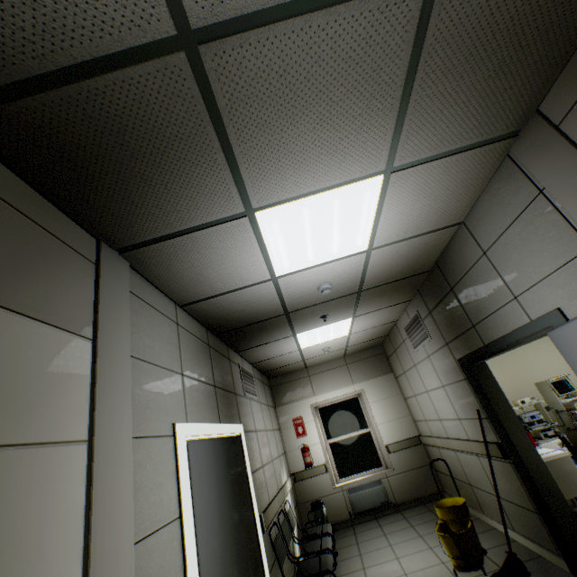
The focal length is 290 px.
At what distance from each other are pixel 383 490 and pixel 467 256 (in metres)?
5.43

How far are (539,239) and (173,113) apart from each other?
257 cm

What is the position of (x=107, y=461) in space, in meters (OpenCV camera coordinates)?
(-0.87, 0.83, 1.38)

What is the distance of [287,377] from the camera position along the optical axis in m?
7.34

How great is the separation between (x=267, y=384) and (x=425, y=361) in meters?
3.59

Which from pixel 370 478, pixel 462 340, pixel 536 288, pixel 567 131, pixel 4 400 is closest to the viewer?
pixel 4 400

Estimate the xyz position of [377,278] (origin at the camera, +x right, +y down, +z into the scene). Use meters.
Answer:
(1.10, -0.13, 3.57)

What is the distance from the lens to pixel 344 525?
5.92 meters

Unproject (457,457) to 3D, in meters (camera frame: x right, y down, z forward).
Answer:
(2.80, 2.80, 4.78)

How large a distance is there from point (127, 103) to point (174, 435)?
6.70 ft

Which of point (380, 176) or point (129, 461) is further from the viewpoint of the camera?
point (380, 176)

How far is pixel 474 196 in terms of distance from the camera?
2.56 meters

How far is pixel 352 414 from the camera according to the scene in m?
6.96

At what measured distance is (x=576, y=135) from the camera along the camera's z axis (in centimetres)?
172

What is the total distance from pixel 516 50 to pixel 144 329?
279cm

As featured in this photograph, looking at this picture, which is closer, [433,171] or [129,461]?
[129,461]

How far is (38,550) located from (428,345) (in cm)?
476

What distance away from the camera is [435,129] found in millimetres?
1799

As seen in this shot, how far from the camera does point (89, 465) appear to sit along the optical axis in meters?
1.29

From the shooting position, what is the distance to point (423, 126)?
5.76 ft

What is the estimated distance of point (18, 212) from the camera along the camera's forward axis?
4.39ft

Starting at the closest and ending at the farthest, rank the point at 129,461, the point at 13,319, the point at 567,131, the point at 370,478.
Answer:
the point at 13,319, the point at 129,461, the point at 567,131, the point at 370,478

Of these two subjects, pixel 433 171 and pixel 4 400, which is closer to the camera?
pixel 4 400
